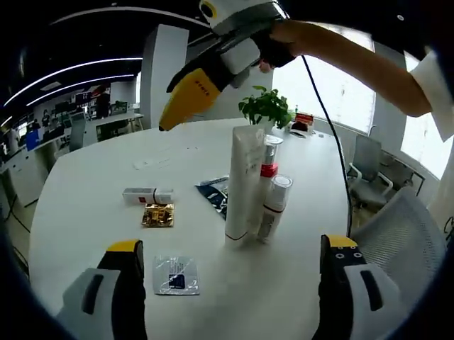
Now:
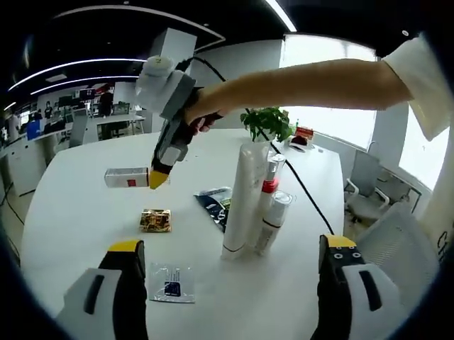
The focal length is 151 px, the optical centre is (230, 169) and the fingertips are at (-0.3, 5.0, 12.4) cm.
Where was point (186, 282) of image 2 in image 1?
[190, 274]
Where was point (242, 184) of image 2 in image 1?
[239, 168]
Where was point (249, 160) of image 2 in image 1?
[243, 143]
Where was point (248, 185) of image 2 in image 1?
[245, 170]
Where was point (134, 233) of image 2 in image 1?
[136, 229]
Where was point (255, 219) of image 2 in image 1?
[255, 205]
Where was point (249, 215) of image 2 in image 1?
[248, 201]
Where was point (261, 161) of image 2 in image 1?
[257, 144]
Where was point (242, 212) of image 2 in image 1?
[241, 198]
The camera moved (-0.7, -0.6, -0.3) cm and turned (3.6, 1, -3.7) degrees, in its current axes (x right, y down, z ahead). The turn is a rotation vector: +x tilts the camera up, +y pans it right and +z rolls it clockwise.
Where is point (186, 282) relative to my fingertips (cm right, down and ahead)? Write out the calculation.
In image 1: (190, 274)
Lens distortion: too large to triangulate
Estimated depth: about 16.0 cm
Right of the camera: about -6.2 cm
Down from the camera: about 15.9 cm
From the fingertips = (right, down, depth) - fingertips = (-6.2, 15.9, 16.0) - (-0.3, 5.0, 12.4) = (-5.9, 10.9, 3.6) cm
If I closed now, would that point be between the fingertips? no
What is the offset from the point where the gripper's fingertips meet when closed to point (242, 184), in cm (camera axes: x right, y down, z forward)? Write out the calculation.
In image 1: (239, 168)
Lens distortion: small
With the camera's turn undone = (239, 168) rotated by (-3.6, -1, 3.7) degrees = (236, 178)
Parallax in x = 236 - 242 = -6 px, too small to triangulate
Estimated depth: about 15.1 cm
Right of the camera = (x - centre x) * depth / focal length = (242 - 230) * 15.1 / 151 = 1.2 cm
Down from the camera = (y - centre y) * depth / focal length = (184 - 169) * 15.1 / 151 = 1.5 cm
From the fingertips = (right, down, depth) - fingertips = (1.2, 1.5, 15.1) - (-0.3, 5.0, 12.4) = (1.5, -3.5, 2.7) cm
If I closed now, would that point be between the fingertips? no
